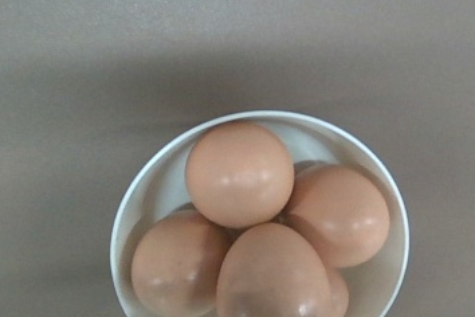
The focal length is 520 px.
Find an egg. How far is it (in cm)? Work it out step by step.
Pixel: (238, 175)
Edges: (185, 174), (293, 174)
Size in the image = 293 - 185 = 108 px
Actual size ≈ 4.0 cm
Depth = focal length × actual size / size in the image = 520 × 4.0 / 108 = 19.3 cm
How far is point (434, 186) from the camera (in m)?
0.259
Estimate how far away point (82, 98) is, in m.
0.220
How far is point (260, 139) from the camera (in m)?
0.195
